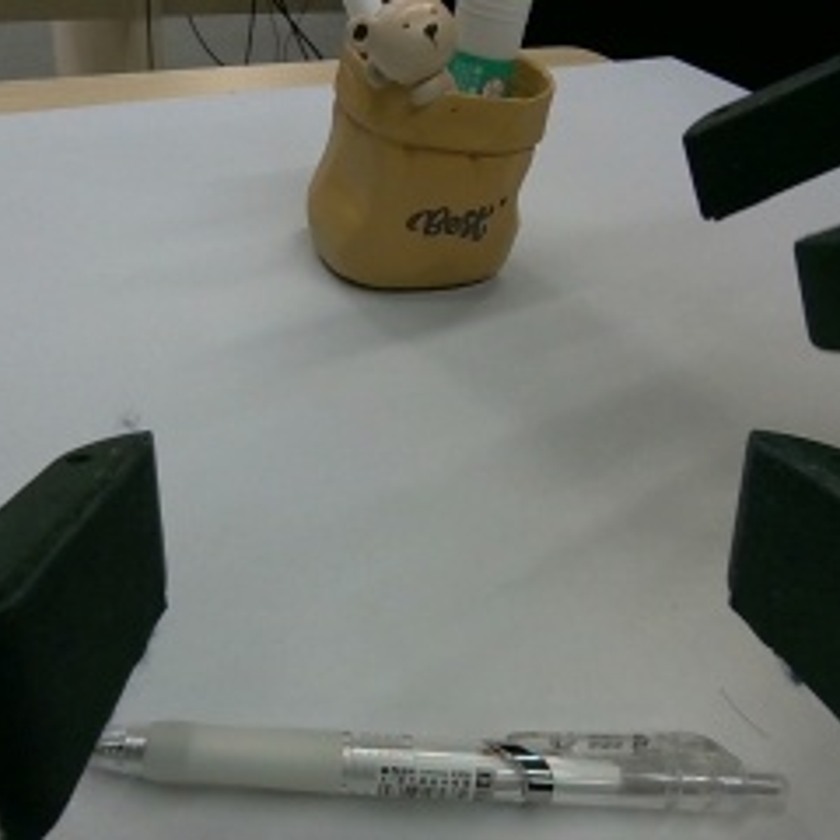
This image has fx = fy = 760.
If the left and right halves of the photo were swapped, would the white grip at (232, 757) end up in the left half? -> no
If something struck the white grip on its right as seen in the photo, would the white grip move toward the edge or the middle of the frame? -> the edge
